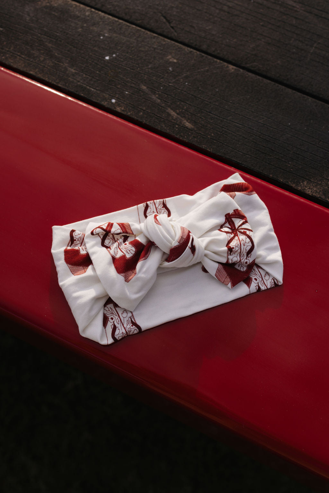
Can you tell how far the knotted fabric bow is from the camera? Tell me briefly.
Depth: 32.7 cm.
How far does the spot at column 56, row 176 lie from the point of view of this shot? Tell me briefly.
Roughly 36.7 cm.
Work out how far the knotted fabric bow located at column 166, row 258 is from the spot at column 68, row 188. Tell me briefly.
Roughly 10.9 cm.
